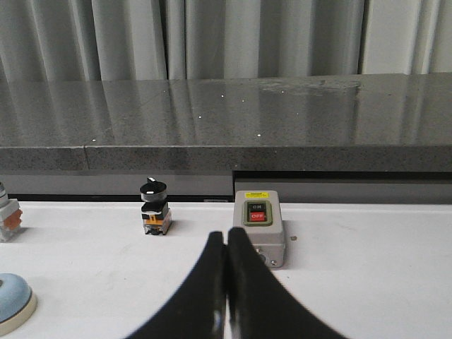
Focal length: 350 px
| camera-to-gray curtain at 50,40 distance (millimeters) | 1110 |
